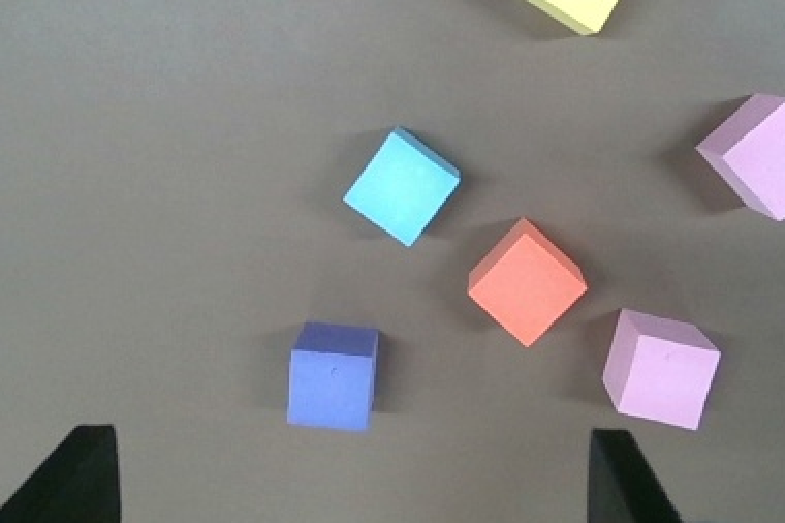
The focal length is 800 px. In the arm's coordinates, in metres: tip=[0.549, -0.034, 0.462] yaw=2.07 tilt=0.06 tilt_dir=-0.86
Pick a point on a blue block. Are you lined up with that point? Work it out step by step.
Blue block: at (407, 182)
Going straight down, the gripper lands at: (422, 201)
Offset right in the picture: about -0.011 m
Offset up in the picture: about 0.014 m
Picture right, in the arm's axes = (cos(yaw), sin(yaw)) = (cos(2.07), sin(2.07)) = (-0.479, 0.878)
Picture up, in the arm's axes = (-sin(yaw), cos(yaw)) = (-0.878, -0.479)
Move = offset right * picture right + offset up * picture up = -0.011 * (-0.479, 0.878) + 0.014 * (-0.878, -0.479) = (-0.007, -0.016) m
Target = tip + move = (0.549, -0.034) + (-0.007, -0.016) = (0.542, -0.050) m
Length of the move = sqrt((-0.007)^2 + (-0.016)^2) = 0.017 m
Lined up (within 0.02 m)? 0.017 < 0.02, so yes
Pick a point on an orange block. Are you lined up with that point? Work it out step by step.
Orange block: at (527, 282)
Going straight down, the gripper lands at: (422, 201)
Offset right in the picture: about 0.073 m
Offset up in the picture: about -0.058 m
Picture right, in the arm's axes = (cos(yaw), sin(yaw)) = (cos(2.07), sin(2.07)) = (-0.479, 0.878)
Picture up, in the arm's axes = (-sin(yaw), cos(yaw)) = (-0.878, -0.479)
Move = offset right * picture right + offset up * picture up = 0.073 * (-0.479, 0.878) + (-0.058) * (-0.878, -0.479) = (0.016, 0.092) m
Target = tip + move = (0.549, -0.034) + (0.016, 0.092) = (0.565, 0.058) m
Length of the move = sqrt(0.016^2 + 0.092^2) = 0.093 m
Lined up (within 0.02 m)? 0.093 >= 0.02, so no
